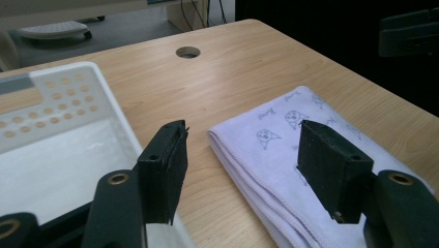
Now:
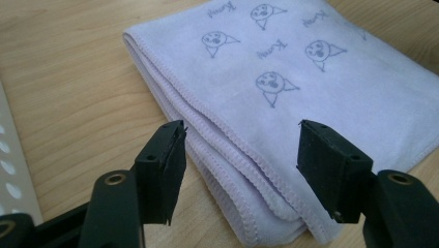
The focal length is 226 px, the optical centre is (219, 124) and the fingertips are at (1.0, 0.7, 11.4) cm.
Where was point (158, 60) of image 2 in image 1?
[234, 151]
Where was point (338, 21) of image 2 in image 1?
[342, 125]
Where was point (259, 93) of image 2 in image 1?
[297, 176]
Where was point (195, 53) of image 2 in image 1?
[254, 145]
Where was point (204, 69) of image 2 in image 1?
[261, 158]
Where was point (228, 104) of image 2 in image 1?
[280, 183]
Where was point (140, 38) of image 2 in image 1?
[221, 135]
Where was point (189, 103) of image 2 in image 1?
[257, 181]
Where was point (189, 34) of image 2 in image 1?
[249, 132]
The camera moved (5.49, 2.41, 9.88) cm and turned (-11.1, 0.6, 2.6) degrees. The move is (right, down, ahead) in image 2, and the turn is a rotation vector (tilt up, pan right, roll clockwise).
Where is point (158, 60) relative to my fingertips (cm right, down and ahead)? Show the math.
Match in image 1: (234, 151)
Lens distortion: small
With the camera's turn undone = (234, 151) rotated by (11.1, -0.6, -2.6) degrees = (232, 106)
Shift in x = 232 - 158 = 74 px
Pixels from centre = 232 - 219 = 13 px
Depth = (focal length * move right - pixels from centre * move ahead) / shift = (226 * 5.49 - 13 * 9.88) / 74 = (1240.74 - 128.44) / 74 = 1112.3 / 74 = 15.0 cm
Right of the camera = (x - centre x) * depth / focal length = (158 - 219) * 15.0 / 226 = -4.0 cm
Down from the camera = (y - centre y) * depth / focal length = (60 - 124) * 15.0 / 226 = -4.2 cm
Offset = (right, down, depth) - fingertips = (-4.0, -4.2, 15.0) - (1.0, 0.7, 11.4) = (-5.0, -4.9, 3.6) cm
Between the fingers? no
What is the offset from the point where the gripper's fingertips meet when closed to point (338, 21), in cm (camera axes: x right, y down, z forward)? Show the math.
Match in image 1: (342, 125)
Lens distortion: small
With the camera's turn undone = (342, 125) rotated by (11.1, -0.6, -2.6) degrees = (340, 75)
Shift in y = 75 - 21 = 54 px
Pixels from centre = 75 - 124 = -49 px
Depth = (focal length * move down - pixels from centre * move ahead) / shift = (226 * 2.41 - (-49) * 9.88) / 54 = (544.66 - (-484.12)) / 54 = 1028.78 / 54 = 19.1 cm
Right of the camera = (x - centre x) * depth / focal length = (338 - 219) * 19.1 / 226 = 10.1 cm
Down from the camera = (y - centre y) * depth / focal length = (21 - 124) * 19.1 / 226 = -8.7 cm
Offset = (right, down, depth) - fingertips = (10.1, -8.7, 19.1) - (1.0, 0.7, 11.4) = (9.1, -9.4, 7.7) cm
Between the fingers? no
